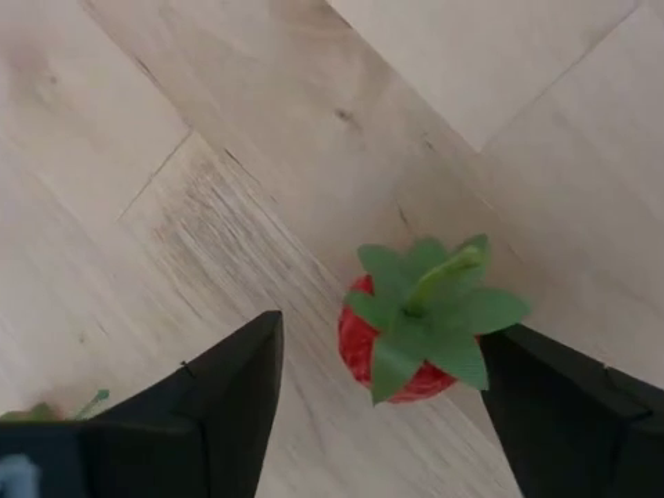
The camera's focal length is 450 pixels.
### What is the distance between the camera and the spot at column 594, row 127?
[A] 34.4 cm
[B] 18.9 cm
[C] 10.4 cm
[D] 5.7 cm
C

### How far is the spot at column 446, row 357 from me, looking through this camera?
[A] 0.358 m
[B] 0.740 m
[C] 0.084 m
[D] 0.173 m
C

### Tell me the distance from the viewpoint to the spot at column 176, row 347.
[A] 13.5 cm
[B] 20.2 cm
A

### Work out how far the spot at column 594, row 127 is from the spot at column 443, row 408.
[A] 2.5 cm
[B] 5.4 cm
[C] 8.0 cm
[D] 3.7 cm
C

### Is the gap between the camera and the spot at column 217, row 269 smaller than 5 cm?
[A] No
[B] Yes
A

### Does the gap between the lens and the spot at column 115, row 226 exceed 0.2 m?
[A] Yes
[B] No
B

